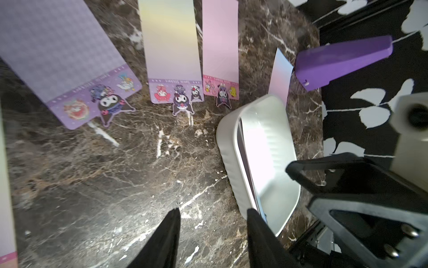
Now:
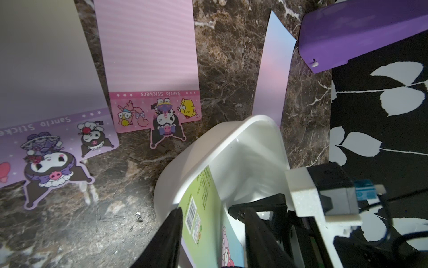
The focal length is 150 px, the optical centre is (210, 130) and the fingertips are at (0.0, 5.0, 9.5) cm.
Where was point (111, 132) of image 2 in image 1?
[202, 93]
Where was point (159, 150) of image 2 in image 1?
[218, 110]
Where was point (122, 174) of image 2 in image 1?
[203, 115]
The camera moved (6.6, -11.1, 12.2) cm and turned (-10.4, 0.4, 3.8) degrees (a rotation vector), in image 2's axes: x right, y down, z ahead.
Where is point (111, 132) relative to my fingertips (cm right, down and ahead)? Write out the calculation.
Match in image 1: (202, 93)
Lens distortion: small
Without the rotation = (202, 93) rotated by (10.4, -0.4, -3.8) degrees = (197, 63)
Shift in x = 197 - 111 = 86 px
Pixels from centre = 197 - 210 = -13 px
Depth = (focal length · move right - pixels from centre · move ahead) / shift = (150 · 6.6 - (-13) · 12.2) / 86 = (990 - (-158.6)) / 86 = 1148.6 / 86 = 13.4 cm
Right of the camera = (x - centre x) · depth / focal length = (111 - 210) · 13.4 / 150 = -8.8 cm
Down from the camera = (y - centre y) · depth / focal length = (132 - 130) · 13.4 / 150 = 0.2 cm
From the fingertips = (right, down, depth) - fingertips = (-8.8, 0.2, 13.4) - (0.0, 5.0, 9.5) = (-8.8, -4.8, 3.9) cm
Between the fingers? no
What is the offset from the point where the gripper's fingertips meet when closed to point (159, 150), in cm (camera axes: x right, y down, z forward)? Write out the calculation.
Match in image 1: (218, 110)
Lens distortion: small
Without the rotation = (218, 110) rotated by (10.4, -0.4, -3.8) degrees = (215, 81)
Shift in y = 81 - 150 = -69 px
Pixels from centre = 81 - 130 = -49 px
Depth = (focal length · move down - pixels from centre · move ahead) / shift = (150 · (-11.1) - (-49) · 12.2) / (-69) = (-1665 - (-597.8)) / (-69) = -1067.2 / (-69) = 15.5 cm
Right of the camera ≈ -5.2 cm
Down from the camera ≈ 1.9 cm
From the fingertips = (right, down, depth) - fingertips = (-5.2, 1.9, 15.5) - (0.0, 5.0, 9.5) = (-5.2, -3.1, 6.0) cm
Between the fingers? no
